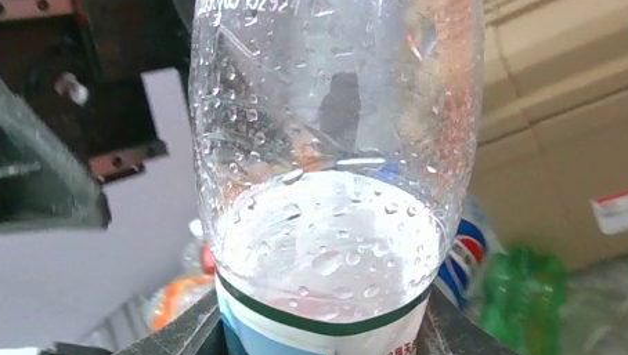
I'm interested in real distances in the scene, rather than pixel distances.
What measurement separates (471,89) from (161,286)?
79.9cm

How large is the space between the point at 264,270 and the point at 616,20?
0.317m

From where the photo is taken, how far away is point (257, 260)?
9.8 centimetres

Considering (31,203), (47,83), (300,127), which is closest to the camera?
(300,127)

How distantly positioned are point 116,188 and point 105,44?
1.674 ft

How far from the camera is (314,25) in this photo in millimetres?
92

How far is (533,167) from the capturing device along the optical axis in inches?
15.56

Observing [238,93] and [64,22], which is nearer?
[238,93]

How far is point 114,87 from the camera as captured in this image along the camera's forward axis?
310mm

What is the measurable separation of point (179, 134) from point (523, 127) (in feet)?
1.720

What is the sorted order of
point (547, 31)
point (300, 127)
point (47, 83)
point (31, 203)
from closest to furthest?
point (300, 127) < point (31, 203) < point (47, 83) < point (547, 31)

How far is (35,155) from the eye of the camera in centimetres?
22.9

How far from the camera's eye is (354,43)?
92 mm

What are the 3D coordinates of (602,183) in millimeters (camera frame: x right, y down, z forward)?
(201, 4, 405)

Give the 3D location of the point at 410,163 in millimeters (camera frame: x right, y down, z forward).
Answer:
(16, -2, 98)

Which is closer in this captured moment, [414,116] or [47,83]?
[414,116]

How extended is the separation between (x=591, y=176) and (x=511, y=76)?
10.1 cm

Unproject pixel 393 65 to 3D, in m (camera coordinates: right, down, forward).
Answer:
(0.013, -0.017, 0.094)

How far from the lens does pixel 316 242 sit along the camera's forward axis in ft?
0.314

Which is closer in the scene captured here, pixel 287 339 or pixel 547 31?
pixel 287 339

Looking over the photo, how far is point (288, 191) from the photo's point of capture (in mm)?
96

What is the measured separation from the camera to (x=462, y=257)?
463 mm

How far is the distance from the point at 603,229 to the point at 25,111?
1.275 feet
